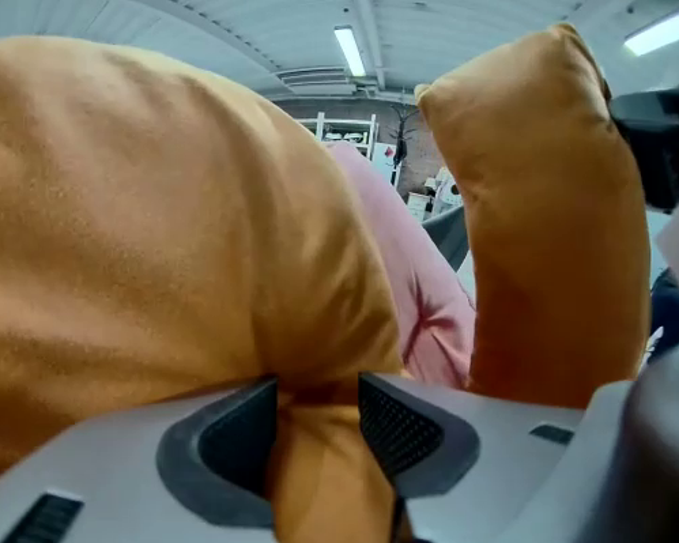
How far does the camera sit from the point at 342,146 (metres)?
The point at 342,146 sits about 0.308 m away.
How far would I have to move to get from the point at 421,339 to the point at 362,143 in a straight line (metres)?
Approximately 3.981 m.
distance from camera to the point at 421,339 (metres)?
Looks like 0.286 m.
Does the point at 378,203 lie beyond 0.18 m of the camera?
Yes.
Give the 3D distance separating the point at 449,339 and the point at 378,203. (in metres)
It comes to 0.215 m.
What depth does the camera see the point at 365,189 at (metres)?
Maybe 0.283 m.
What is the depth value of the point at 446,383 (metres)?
About 0.255 m.
